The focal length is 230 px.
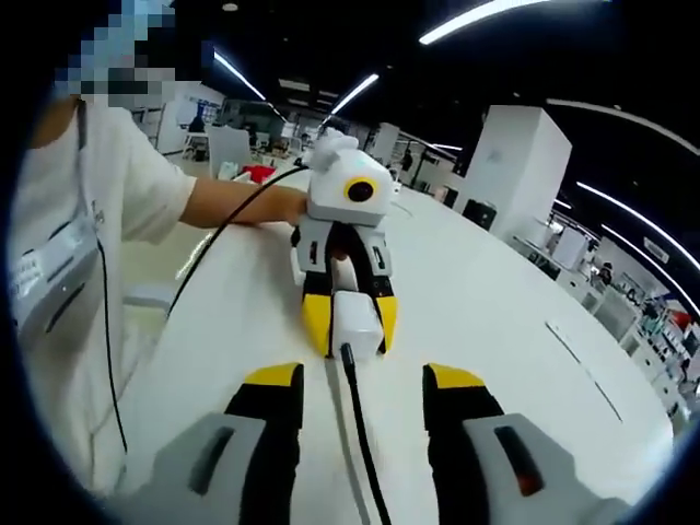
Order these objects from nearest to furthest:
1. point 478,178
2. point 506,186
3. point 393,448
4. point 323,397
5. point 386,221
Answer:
point 393,448 < point 323,397 < point 386,221 < point 506,186 < point 478,178

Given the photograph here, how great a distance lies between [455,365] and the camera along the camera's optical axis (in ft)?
0.673

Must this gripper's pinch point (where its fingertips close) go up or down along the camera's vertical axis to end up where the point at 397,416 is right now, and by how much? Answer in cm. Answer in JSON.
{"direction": "down", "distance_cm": 5.3}

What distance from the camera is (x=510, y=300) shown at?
16.03 inches

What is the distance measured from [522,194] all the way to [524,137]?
0.803 m

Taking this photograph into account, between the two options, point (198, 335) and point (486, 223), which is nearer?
point (198, 335)

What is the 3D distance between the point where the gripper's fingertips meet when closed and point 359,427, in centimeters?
5.1

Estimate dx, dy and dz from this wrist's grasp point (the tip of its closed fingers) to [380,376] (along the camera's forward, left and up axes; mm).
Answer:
(44, -3, -34)

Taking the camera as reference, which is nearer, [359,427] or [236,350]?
[359,427]

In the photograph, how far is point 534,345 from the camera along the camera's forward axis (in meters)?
0.279

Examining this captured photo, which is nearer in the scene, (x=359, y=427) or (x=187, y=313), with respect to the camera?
(x=359, y=427)

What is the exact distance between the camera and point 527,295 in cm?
47.5

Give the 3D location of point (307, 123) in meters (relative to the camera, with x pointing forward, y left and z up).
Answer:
(5.366, 1.512, 3.961)

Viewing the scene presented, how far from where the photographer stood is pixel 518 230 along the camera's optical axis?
2575mm

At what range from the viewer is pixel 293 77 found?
13.203 ft

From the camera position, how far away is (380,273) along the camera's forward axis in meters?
0.218

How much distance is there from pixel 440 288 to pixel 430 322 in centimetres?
10.5

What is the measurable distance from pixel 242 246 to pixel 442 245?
19.02 inches

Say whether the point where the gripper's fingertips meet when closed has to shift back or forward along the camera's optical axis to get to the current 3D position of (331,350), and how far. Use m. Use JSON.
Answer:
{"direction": "forward", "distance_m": 0.044}

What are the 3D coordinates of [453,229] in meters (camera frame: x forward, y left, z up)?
(0.860, -0.358, 0.149)

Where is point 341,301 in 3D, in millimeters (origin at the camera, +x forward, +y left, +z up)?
(184, 17, -28)

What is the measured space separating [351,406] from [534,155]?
10.825 feet

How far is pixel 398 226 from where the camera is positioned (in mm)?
607

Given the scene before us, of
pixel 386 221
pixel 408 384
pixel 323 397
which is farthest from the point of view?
pixel 386 221

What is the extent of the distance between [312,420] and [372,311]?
0.318 feet

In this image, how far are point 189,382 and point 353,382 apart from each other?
116 mm

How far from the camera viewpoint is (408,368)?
0.189 metres
